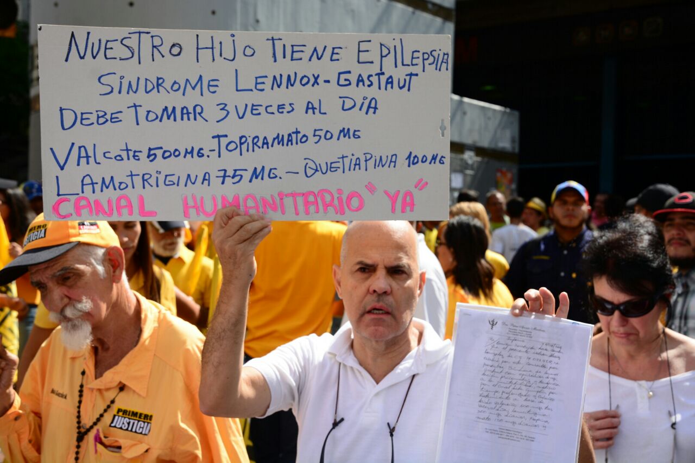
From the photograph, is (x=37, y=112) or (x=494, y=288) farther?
(x=37, y=112)

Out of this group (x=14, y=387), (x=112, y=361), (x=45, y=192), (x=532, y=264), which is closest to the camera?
(x=45, y=192)

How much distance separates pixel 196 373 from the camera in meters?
2.60

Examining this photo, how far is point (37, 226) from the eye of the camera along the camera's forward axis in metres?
2.83

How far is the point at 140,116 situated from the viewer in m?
2.13

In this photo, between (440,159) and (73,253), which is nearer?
(440,159)

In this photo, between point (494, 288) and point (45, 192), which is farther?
point (494, 288)

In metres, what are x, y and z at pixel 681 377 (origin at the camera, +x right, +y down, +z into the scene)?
(1.16, 0.51, 2.63)

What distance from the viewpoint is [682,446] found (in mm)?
2541

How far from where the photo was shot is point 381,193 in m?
2.16

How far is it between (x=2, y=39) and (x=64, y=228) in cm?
2095

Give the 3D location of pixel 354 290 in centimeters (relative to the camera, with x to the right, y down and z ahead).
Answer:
(2, 19, 249)

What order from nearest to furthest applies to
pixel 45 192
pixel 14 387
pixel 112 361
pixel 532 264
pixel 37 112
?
pixel 45 192 < pixel 112 361 < pixel 14 387 < pixel 532 264 < pixel 37 112

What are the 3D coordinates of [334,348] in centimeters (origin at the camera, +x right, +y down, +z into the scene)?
(-4, 39, 253)

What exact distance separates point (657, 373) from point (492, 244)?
525cm

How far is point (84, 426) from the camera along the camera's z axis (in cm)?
257

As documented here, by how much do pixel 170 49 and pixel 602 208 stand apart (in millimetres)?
8623

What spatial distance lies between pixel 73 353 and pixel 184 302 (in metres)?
1.67

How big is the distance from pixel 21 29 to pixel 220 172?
70.7 ft

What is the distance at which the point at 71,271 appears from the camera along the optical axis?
2.71 meters

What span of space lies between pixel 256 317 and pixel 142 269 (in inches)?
36.0

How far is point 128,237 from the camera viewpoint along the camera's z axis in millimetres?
3875

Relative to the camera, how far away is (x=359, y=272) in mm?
2516
